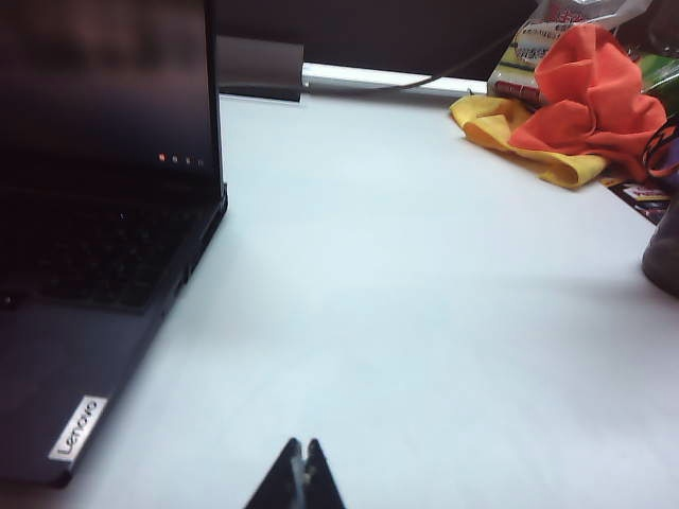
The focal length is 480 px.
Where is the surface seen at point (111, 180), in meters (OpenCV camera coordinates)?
(-0.182, -0.056, 0.377)

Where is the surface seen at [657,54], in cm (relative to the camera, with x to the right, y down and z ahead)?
(38.4, -24.5, 59.4)

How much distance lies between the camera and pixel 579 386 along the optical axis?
0.29 metres

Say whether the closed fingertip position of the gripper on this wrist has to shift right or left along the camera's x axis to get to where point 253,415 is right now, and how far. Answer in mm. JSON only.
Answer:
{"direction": "left", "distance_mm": 38}

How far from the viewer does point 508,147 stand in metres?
0.57

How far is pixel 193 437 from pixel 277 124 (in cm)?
43.4

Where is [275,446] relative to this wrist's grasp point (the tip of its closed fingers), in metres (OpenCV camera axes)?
(-0.025, 0.056, 0.136)

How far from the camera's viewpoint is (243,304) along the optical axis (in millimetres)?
314

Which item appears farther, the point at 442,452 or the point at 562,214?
the point at 562,214

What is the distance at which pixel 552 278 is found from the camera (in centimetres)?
37.8

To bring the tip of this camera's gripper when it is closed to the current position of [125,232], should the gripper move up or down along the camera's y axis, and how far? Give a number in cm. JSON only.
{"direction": "up", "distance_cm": 5.1}

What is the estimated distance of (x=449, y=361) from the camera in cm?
29.2

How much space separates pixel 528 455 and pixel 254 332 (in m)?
0.17

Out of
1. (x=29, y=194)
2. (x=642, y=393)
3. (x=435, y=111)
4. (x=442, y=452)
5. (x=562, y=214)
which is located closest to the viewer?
(x=442, y=452)

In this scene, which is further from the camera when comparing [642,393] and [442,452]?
[642,393]

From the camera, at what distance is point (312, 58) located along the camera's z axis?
2.451 feet

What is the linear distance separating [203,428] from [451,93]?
0.67 metres

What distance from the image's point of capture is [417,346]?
0.983 ft

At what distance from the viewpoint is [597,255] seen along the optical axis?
41.5cm

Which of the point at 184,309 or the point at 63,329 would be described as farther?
the point at 184,309

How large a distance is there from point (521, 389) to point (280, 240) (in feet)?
0.67

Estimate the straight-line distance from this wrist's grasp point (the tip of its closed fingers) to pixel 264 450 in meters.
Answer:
0.15

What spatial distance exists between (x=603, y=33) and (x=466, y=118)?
7.16 inches

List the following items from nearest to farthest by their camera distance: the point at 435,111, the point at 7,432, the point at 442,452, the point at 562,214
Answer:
the point at 7,432 < the point at 442,452 < the point at 562,214 < the point at 435,111

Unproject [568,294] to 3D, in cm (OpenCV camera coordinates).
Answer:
(16.6, 3.1, 36.2)

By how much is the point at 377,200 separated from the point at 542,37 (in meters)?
0.37

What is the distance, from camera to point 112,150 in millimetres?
365
